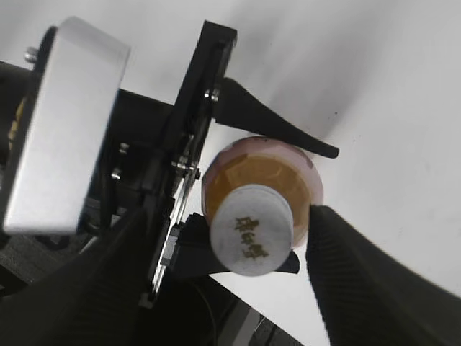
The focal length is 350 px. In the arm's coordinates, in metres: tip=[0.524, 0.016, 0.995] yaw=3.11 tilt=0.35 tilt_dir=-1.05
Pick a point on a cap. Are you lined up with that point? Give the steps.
Cap: at (250, 229)
Spot straight below the gripper: (230, 230)
Gap right in the image ≈ 0.007 m
Gap up in the image ≈ 0.000 m
Image right, in the arm's axes = (cos(yaw), sin(yaw)) = (cos(3.11), sin(3.11)) = (-1.000, 0.032)
Image up, in the arm's axes = (-sin(yaw), cos(yaw)) = (-0.032, -1.000)
Move = gap right * image right + gap up * image up = 0.007 * (-1.000, 0.032) + 0.000 * (-0.032, -1.000) = (-0.007, 0.000) m
Target = tip + move = (0.524, 0.016) + (-0.007, 0.000) = (0.517, 0.016) m
Distance to move = sqrt((-0.007)^2 + 0.000^2) = 0.007 m
Lined up (within 0.02 m)? 0.007 < 0.02, so yes
